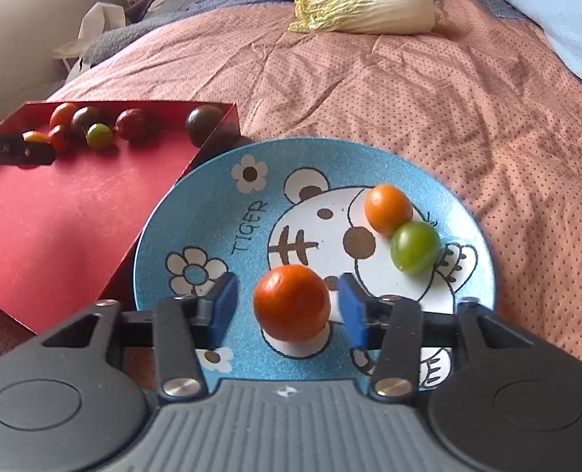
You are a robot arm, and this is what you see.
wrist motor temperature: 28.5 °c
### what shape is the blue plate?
the blue plate is round.

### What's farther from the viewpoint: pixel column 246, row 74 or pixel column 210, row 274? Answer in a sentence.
It's pixel column 246, row 74.

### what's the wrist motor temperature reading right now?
28.5 °c

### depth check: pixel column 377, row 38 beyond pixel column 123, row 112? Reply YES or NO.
YES

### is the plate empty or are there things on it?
has things on it

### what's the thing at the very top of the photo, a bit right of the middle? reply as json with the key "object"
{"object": "napa cabbage"}

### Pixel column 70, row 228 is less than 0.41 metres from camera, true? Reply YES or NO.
YES

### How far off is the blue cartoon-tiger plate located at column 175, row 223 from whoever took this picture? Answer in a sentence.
I'd estimate 0.216 metres.

